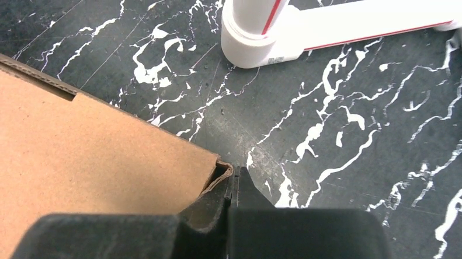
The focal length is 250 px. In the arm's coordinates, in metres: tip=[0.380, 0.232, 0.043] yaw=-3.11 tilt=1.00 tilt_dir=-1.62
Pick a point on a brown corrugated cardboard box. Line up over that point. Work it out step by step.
Brown corrugated cardboard box: at (90, 161)
Going straight down, the gripper lands at: (231, 172)
Error right in the picture ≈ -0.068 m
Error up in the picture ≈ 0.004 m
Picture right, in the arm's axes = (cos(yaw), sin(yaw)) = (cos(-3.11), sin(-3.11)) = (-1.000, -0.032)
Picture up, in the arm's axes = (-sin(yaw), cos(yaw)) = (0.032, -1.000)
Move = error right × picture right + error up × picture up = -0.068 × (-1.000, -0.032) + 0.004 × (0.032, -1.000) = (0.068, -0.002) m
Target = tip + move = (0.380, 0.232) + (0.068, -0.002) = (0.448, 0.230) m
Distance to move = √(0.068² + (-0.002)²) = 0.068 m
Already lined up (within 0.02 m)? 0.068 ≥ 0.02, so no
